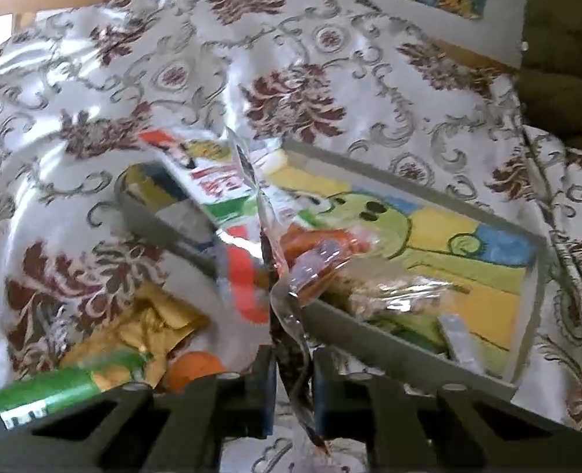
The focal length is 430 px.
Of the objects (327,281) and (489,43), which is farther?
(489,43)

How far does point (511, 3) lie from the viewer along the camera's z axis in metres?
0.903

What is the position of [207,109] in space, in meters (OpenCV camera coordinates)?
(-0.113, -0.174, 0.567)

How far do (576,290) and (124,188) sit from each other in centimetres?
43.1

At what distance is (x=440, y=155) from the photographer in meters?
0.584

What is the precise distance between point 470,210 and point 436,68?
35.6cm

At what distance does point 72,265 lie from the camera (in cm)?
30.0

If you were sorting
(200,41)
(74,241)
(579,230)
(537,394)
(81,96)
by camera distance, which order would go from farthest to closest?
(200,41)
(81,96)
(579,230)
(74,241)
(537,394)

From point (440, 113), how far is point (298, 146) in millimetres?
249

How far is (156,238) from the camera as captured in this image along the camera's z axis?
0.343 metres

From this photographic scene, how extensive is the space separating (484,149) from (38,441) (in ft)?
2.187

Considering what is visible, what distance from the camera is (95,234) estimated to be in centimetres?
34.7

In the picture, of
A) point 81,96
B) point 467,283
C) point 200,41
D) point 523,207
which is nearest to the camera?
point 467,283

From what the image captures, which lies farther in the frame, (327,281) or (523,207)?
(523,207)

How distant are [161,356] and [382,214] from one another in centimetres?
28.8

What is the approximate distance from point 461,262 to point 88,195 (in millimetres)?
360

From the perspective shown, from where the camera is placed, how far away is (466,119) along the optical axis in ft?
2.062

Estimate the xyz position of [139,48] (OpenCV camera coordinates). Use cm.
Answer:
(-25.3, -31.6, 64.3)

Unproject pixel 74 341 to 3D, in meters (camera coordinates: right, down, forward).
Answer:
(-0.141, 0.067, 0.249)

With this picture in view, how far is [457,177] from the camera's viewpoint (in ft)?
1.866

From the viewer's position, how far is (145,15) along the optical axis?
2.474ft

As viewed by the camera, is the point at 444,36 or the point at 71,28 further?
the point at 444,36

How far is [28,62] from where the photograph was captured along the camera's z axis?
517mm
